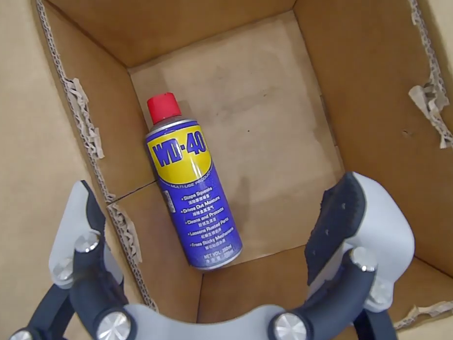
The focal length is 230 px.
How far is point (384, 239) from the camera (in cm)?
7.3
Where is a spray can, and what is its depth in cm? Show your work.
Pixel: (191, 185)
Endpoints: (157, 95), (219, 267)
Span in pixels = sqrt((219 - 157)^2 + (267 - 95)^2) = 183 px
Real span: about 19.5 cm
Distance from the camera = focal length * real span / span in pixels = 230 * 19.5 / 183 = 24.5 cm
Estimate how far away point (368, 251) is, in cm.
7.1
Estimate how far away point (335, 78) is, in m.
0.241
